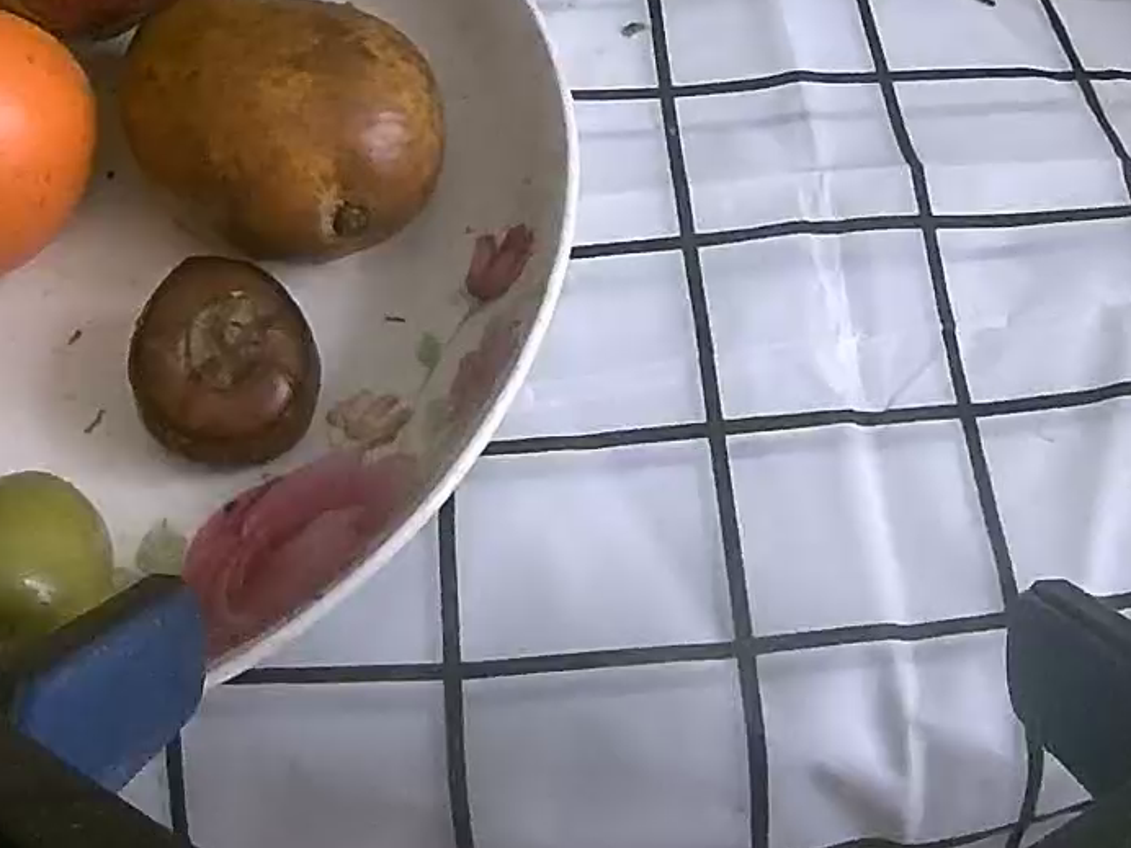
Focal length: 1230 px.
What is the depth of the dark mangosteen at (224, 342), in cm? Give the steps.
Actual span ≈ 3.5 cm
Opposite edges: (224, 257), (224, 468)
Apparent span = 468 - 257 = 211 px
Depth = focal length * actual span / apparent span = 1230 * 3.5 / 211 = 20.4 cm
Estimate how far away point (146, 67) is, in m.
0.21
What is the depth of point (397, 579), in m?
0.20
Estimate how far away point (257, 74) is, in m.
0.20
